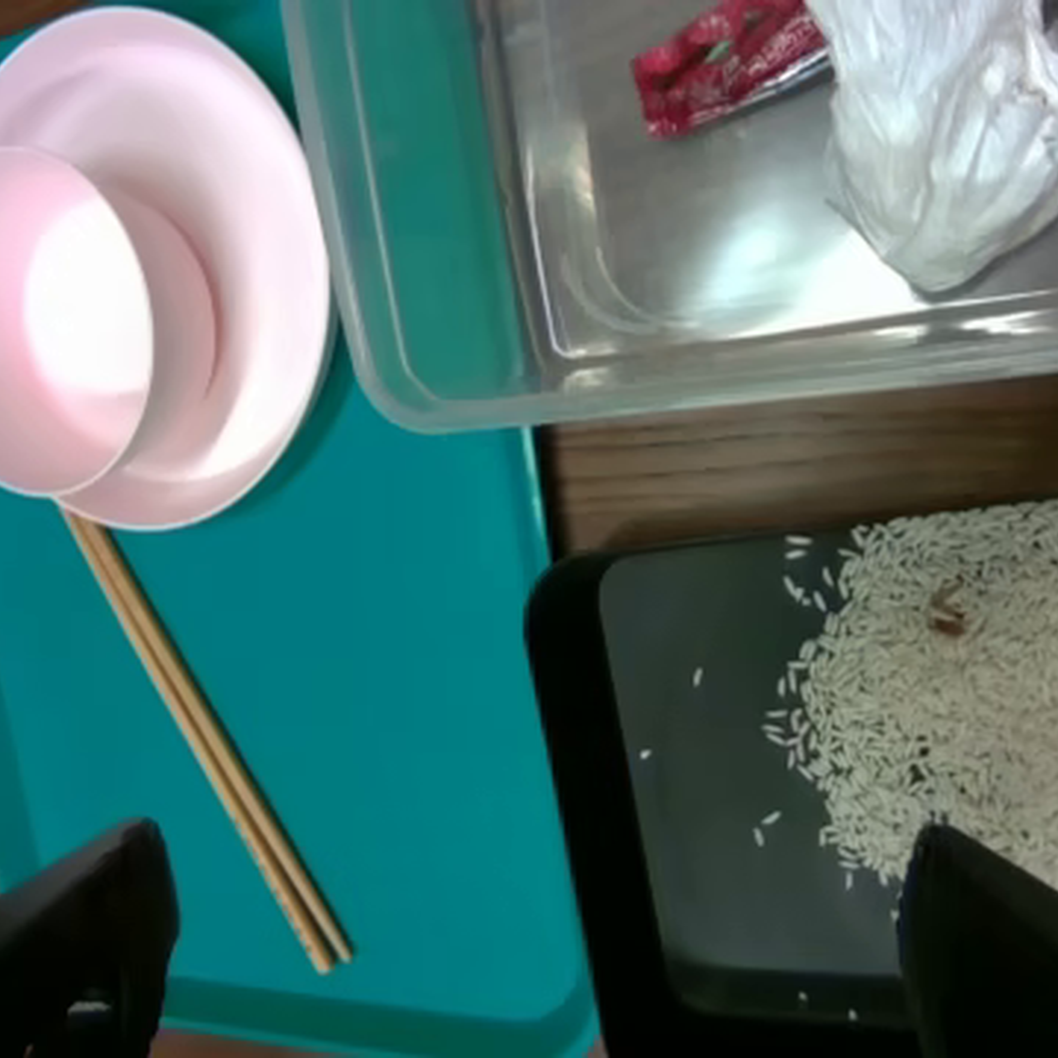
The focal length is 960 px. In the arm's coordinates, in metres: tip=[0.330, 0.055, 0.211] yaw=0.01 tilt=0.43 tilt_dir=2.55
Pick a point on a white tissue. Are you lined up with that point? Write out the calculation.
White tissue: at (974, 119)
Going straight down, the gripper lands at: (786, 512)
Offset right in the picture ~ 0.043 m
Offset up in the picture ~ 0.102 m
Picture right, in the arm's axes = (cos(yaw), sin(yaw)) = (cos(0.01), sin(0.01)) = (1.000, 0.010)
Picture up, in the arm's axes = (-sin(yaw), cos(yaw)) = (-0.010, 1.000)
Move = offset right * picture right + offset up * picture up = 0.043 * (1.000, 0.010) + 0.102 * (-0.010, 1.000) = (0.042, 0.102) m
New position = tip + move = (0.330, 0.055) + (0.042, 0.102) = (0.372, 0.157) m
Distance to move = sqrt(0.042**2 + 0.102**2) = 0.110 m
Lined up (within 0.02 m)? 0.110 >= 0.02, so no
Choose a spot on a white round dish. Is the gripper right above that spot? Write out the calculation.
White round dish: at (124, 92)
Going straight down, the gripper lands at: (786, 512)
Offset right in the picture ~ -0.249 m
Offset up in the picture ~ 0.143 m
Picture right, in the arm's axes = (cos(yaw), sin(yaw)) = (cos(0.01), sin(0.01)) = (1.000, 0.010)
Picture up, in the arm's axes = (-sin(yaw), cos(yaw)) = (-0.010, 1.000)
Move = offset right * picture right + offset up * picture up = -0.249 * (1.000, 0.010) + 0.143 * (-0.010, 1.000) = (-0.250, 0.141) m
New position = tip + move = (0.330, 0.055) + (-0.250, 0.141) = (0.080, 0.196) m
Distance to move = sqrt((-0.250)**2 + 0.141**2) = 0.287 m
Lined up (within 0.02 m)? 0.287 >= 0.02, so no
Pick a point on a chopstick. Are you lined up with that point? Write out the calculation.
Chopstick: at (310, 915)
Going straight down, the gripper lands at: (786, 512)
Offset right in the picture ~ -0.180 m
Offset up in the picture ~ -0.180 m
Picture right, in the arm's axes = (cos(yaw), sin(yaw)) = (cos(0.01), sin(0.01)) = (1.000, 0.010)
Picture up, in the arm's axes = (-sin(yaw), cos(yaw)) = (-0.010, 1.000)
Move = offset right * picture right + offset up * picture up = -0.180 * (1.000, 0.010) + (-0.180) * (-0.010, 1.000) = (-0.178, -0.182) m
New position = tip + move = (0.330, 0.055) + (-0.178, -0.182) = (0.152, -0.127) m
Distance to move = sqrt((-0.178)**2 + (-0.182)**2) = 0.255 m
Lined up (within 0.02 m)? 0.255 >= 0.02, so no
